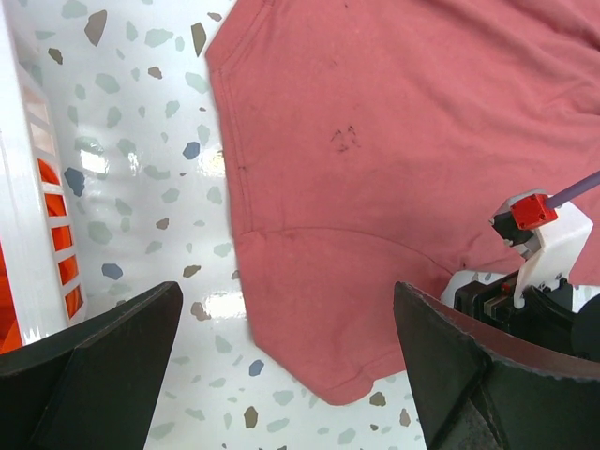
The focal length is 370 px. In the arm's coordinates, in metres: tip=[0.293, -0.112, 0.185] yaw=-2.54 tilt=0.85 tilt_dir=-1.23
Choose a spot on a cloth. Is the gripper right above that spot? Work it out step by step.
Cloth: pixel (384, 122)
Spot straight below the gripper: (235, 250)
Error right in the image ≈ 0.141 m
Error up in the image ≈ 0.121 m
Image right, in the arm's axes = (cos(yaw), sin(yaw)) = (cos(-2.54), sin(-2.54)) = (-0.824, -0.566)
Image up, in the arm's axes = (-sin(yaw), cos(yaw)) = (0.566, -0.824)
Move = error right × image right + error up × image up = 0.141 × (-0.824, -0.566) + 0.121 × (0.566, -0.824) = (-0.048, -0.180) m
Target = tip + move = (0.293, -0.112) + (-0.048, -0.180) = (0.245, -0.292) m
Distance to move = √((-0.048)² + (-0.180)²) = 0.186 m
Lined up (within 0.02 m)? 0.186 ≥ 0.02, so no
